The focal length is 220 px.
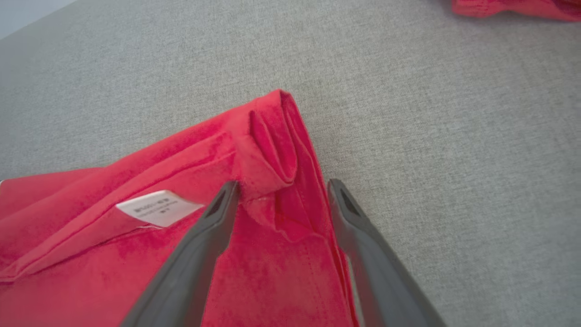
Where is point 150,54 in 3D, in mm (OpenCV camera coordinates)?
(-114, -103, 179)

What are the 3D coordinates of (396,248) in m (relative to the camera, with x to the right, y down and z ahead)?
(0.053, 0.034, 0.111)

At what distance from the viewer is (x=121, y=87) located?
172 mm

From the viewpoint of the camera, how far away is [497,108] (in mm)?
121

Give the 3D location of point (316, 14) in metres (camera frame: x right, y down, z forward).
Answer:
(0.019, -0.122, 0.161)

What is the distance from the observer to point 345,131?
130 mm

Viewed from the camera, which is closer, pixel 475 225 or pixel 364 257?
pixel 364 257

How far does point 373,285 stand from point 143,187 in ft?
0.379

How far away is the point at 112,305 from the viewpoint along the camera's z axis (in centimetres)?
12.4

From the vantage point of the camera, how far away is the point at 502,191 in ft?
0.360

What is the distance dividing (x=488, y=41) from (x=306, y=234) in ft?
0.538

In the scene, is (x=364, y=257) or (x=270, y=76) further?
(x=270, y=76)

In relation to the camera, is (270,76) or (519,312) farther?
(270,76)

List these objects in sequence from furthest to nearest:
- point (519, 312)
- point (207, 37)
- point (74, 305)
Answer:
point (207, 37)
point (74, 305)
point (519, 312)

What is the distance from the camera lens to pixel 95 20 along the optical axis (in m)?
0.221

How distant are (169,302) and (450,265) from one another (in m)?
0.119

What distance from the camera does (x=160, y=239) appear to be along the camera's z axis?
0.129 meters

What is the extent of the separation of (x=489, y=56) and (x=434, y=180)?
3.50 inches

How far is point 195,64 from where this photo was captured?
0.165 metres

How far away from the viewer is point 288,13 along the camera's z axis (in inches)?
6.54

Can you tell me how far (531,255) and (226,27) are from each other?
238 millimetres

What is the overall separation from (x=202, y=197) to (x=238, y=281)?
0.162 ft

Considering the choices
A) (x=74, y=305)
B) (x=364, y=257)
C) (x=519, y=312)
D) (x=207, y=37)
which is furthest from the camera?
(x=207, y=37)
